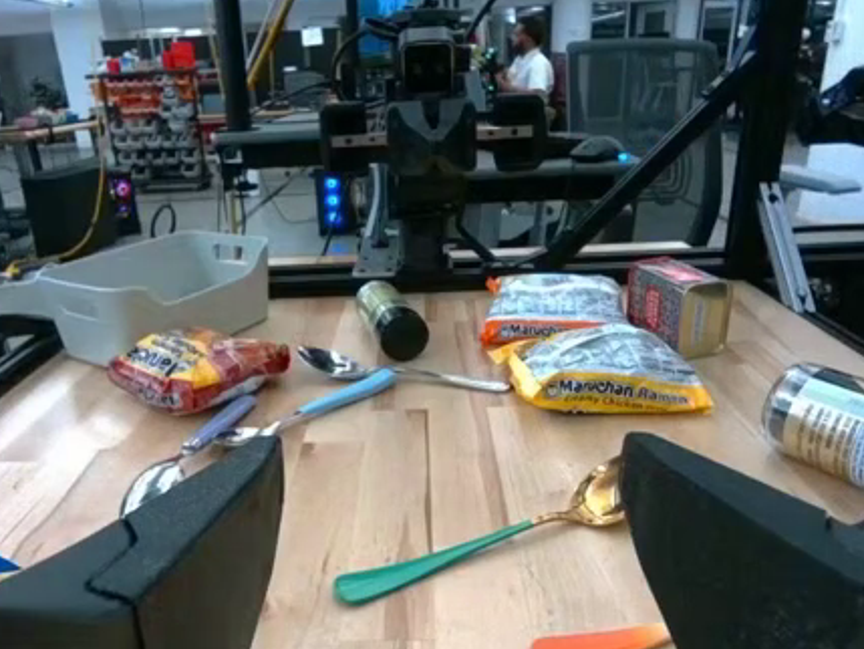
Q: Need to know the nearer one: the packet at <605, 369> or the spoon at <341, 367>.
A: the packet
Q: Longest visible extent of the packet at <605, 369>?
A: 130 mm
